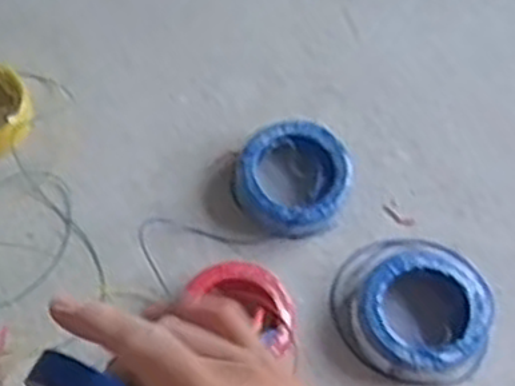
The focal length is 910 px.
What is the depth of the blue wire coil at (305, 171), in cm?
160.2
